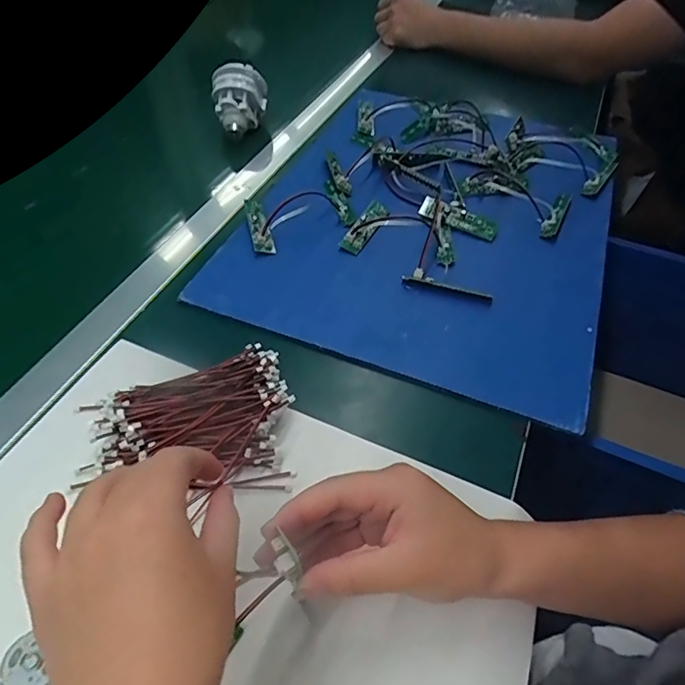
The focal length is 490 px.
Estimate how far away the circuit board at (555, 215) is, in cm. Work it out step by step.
Edges: (564, 194), (545, 239)
Real size ~ 5.3 cm
Apparent size = sqrt((564 - 545)**2 + (239 - 194)**2) = 49 px
Depth = focal length * real size / apparent size = 490 * 5.3 / 49 = 53.0 cm
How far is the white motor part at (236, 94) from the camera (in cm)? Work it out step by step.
Edges: (239, 62), (239, 136)
Real size ~ 9.5 cm
Apparent size = 136 - 62 = 74 px
Depth = focal length * real size / apparent size = 490 * 9.5 / 74 = 62.9 cm
